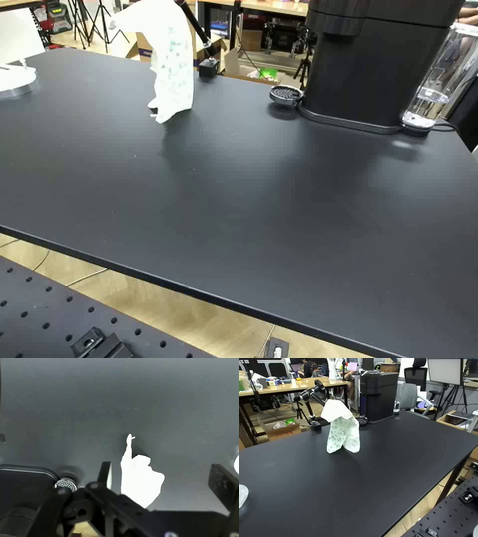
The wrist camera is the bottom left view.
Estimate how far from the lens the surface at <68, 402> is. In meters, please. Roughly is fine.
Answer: 0.60 metres.
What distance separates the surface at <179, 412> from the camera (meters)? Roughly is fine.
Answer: 0.60 metres.
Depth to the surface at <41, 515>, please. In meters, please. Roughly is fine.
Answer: 0.09 metres.
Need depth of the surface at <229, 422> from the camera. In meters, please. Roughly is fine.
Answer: 0.61 metres.
